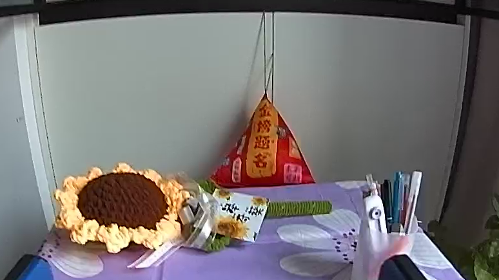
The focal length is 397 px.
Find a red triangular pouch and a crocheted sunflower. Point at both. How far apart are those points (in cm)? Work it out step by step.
Red triangular pouch: pixel (262, 145), depth ≈ 78.2 cm
Crocheted sunflower: pixel (122, 206), depth ≈ 53.4 cm
Offset in the image plane ≈ 23.4 cm
Depth offset = 78.2 − 53.4 = 24.8 cm
Distance = √(offset in the image plane² + depth offset²) = √(23.4² + 24.8²) = 34.1 cm
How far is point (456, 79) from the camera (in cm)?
90.5
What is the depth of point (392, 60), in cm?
87.2
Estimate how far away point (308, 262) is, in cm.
51.5
